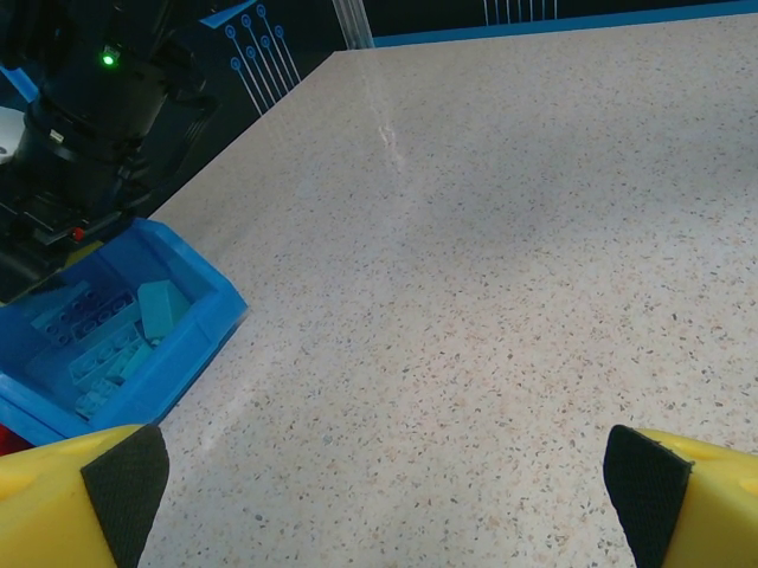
Centering the tool tip on the light blue lego at [164, 304] calls for a sideways translation of 20 centimetres to the left.
The forward distance from the fingertips along the gripper's axis to the light blue lego at [164, 304] is 28 centimetres.
